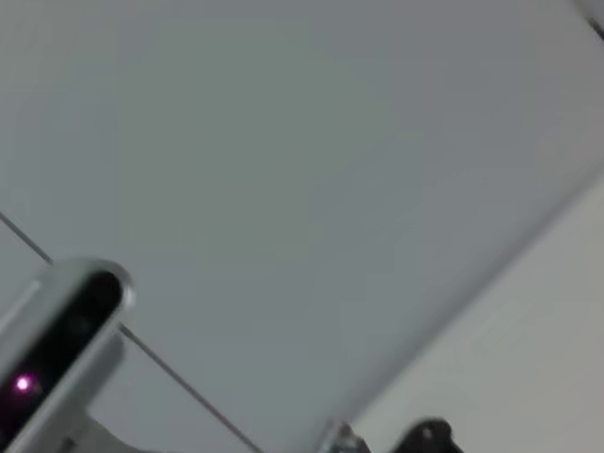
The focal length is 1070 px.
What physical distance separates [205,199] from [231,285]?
62 mm

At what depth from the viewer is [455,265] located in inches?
31.00

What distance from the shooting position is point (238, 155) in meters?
0.72

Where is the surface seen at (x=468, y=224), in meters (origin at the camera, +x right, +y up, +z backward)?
(0.118, 0.001, -0.786)

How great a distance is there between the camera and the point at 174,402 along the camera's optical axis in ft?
2.40

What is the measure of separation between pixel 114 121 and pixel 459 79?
0.807 ft

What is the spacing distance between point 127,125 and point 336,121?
0.15 meters

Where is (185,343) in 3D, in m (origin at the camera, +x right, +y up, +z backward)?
(-0.079, -0.080, -0.725)

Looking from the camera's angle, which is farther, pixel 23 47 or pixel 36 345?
pixel 23 47

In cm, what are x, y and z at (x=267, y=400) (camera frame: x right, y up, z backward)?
(-2.4, -12.2, -75.1)

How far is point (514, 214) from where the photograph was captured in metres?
0.80

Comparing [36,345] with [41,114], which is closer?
[36,345]

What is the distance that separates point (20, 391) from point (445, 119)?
54.7 centimetres

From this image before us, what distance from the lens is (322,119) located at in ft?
2.42

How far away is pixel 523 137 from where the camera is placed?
0.79m

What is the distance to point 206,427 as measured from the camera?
743 millimetres

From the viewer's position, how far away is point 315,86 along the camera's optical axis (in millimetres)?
734

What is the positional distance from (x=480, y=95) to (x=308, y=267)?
173 mm

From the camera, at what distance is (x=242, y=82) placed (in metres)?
0.72

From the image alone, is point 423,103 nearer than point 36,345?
No

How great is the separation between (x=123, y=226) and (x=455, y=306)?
252 mm
